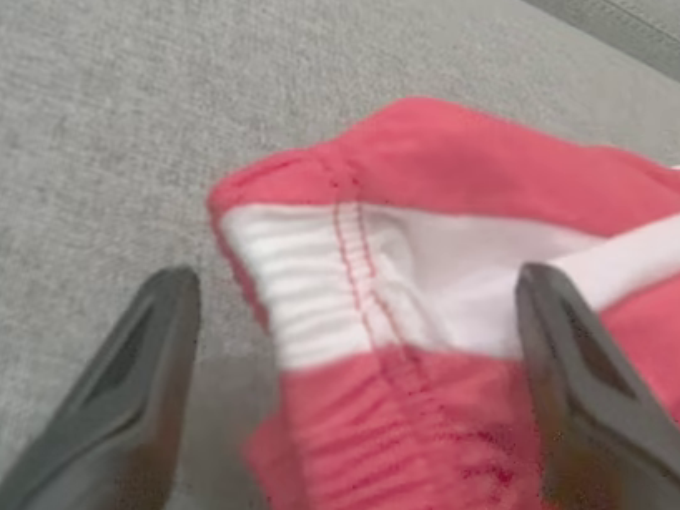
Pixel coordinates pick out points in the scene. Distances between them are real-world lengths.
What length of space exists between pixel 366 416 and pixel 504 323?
0.081 ft

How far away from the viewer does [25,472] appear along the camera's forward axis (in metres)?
0.075

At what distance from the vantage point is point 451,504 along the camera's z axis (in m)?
0.089

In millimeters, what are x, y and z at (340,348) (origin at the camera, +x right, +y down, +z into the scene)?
(0, 11, 94)

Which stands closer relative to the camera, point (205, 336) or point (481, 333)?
point (481, 333)

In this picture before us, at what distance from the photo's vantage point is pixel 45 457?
76 mm

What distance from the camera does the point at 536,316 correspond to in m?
0.095

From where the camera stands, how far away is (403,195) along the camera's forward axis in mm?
106

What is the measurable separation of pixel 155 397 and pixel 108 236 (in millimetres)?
48

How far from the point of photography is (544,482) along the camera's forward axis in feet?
0.288

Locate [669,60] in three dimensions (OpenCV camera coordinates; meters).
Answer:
(0.202, -0.120, 0.492)

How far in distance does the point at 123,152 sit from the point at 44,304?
1.35 inches

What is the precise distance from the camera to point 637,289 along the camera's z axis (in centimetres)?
12.1

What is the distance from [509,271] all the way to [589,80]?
17.9cm

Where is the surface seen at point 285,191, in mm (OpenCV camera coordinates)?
(-7, -8, 102)

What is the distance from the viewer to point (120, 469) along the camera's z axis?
77 millimetres

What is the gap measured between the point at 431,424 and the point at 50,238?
0.064 metres

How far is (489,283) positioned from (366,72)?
9.6cm

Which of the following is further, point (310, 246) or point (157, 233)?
point (157, 233)

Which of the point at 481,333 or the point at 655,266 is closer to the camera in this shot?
the point at 481,333

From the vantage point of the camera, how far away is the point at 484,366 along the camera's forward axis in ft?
0.323
